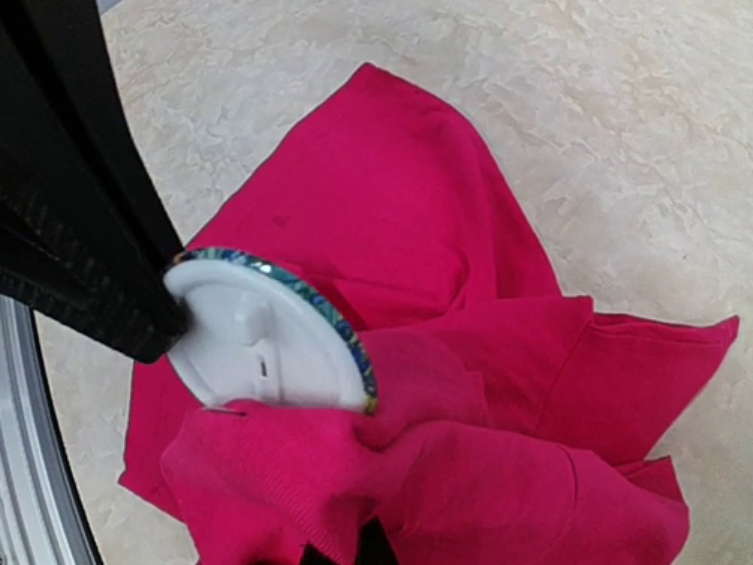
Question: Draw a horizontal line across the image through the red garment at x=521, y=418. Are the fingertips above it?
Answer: No

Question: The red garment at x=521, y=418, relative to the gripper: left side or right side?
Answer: Right

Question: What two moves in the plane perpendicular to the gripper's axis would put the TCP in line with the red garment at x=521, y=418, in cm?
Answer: Right 8.6 cm, then down 6.7 cm

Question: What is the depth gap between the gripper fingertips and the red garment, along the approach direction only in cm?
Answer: 10.7 cm

